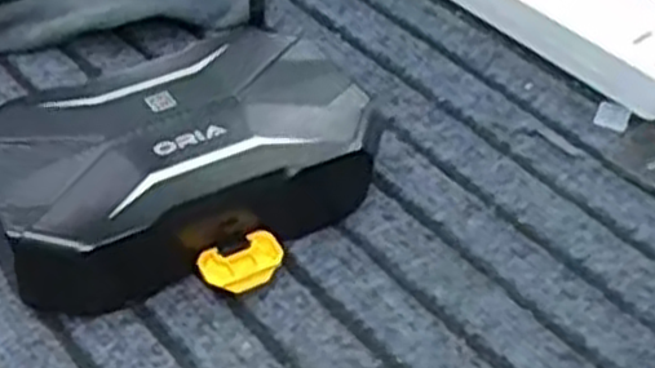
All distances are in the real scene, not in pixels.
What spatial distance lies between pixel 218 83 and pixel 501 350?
177 mm

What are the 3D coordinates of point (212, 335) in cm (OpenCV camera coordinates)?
(-5.0, 6.6, 41.5)

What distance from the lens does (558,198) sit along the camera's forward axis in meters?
0.50

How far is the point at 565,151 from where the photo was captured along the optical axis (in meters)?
0.52

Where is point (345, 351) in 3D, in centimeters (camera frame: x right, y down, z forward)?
(0.7, 7.2, 41.8)

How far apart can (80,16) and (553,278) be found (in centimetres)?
28.5

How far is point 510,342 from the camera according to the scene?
428 millimetres

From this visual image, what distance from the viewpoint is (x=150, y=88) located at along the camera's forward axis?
1.493ft

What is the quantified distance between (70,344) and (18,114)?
0.368 feet

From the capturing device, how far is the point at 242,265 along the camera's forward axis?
426mm

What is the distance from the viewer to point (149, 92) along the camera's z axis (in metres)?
0.45

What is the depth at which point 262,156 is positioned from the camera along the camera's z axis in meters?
0.43

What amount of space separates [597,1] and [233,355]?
0.30 metres

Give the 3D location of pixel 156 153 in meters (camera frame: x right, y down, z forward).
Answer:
(-0.075, -0.014, 0.423)

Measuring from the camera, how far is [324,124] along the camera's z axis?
0.46 m

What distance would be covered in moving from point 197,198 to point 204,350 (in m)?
0.07

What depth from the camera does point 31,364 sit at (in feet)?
1.29

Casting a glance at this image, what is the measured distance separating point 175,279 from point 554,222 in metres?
0.18
